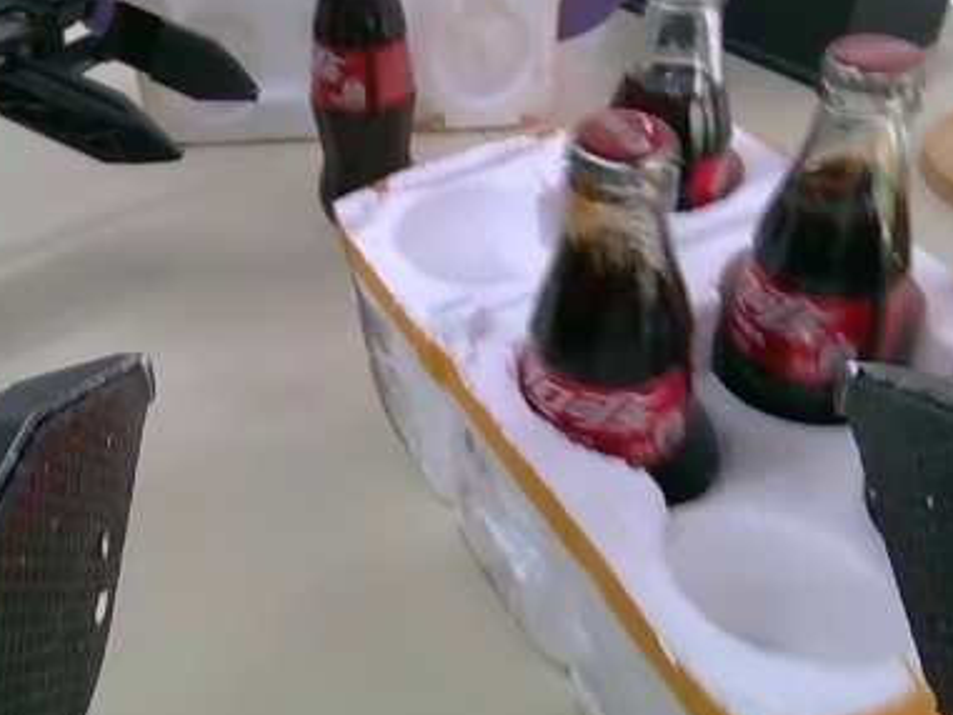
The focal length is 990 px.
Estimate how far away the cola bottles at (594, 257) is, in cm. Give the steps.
True size ≈ 9.3 cm
Endpoints: (577, 132), (623, 459)
Apparent size = sqrt((623 - 577)^2 + (459 - 132)^2) = 330 px
Distance = focal length * true size / apparent size = 990 * 9.3 / 330 = 27.9 cm
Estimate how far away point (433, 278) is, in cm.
34.0
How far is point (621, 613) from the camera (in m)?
0.246
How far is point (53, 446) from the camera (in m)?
0.076
